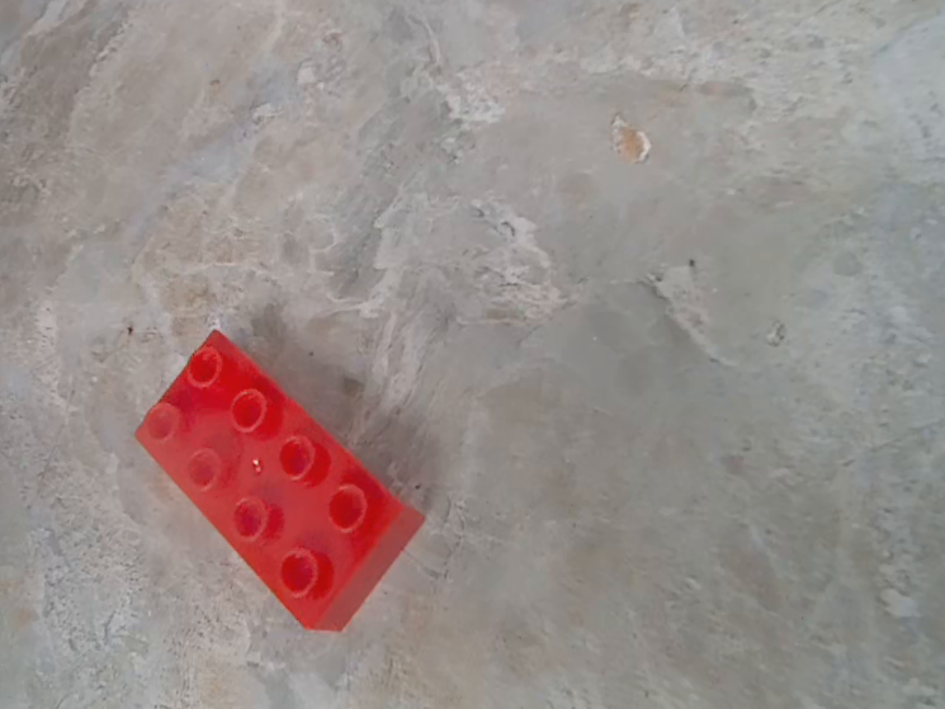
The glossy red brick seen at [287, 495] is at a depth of 19 centimetres.
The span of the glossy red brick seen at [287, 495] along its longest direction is 7 centimetres.
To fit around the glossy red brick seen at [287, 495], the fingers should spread 3 centimetres.
